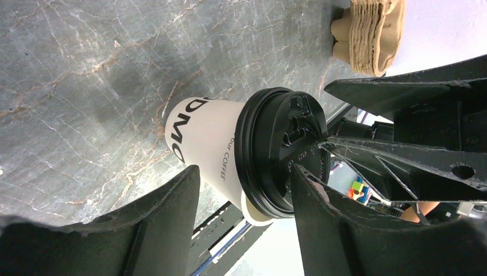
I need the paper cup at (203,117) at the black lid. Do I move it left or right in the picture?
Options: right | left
right
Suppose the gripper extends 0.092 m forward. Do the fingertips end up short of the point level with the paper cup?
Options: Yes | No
No
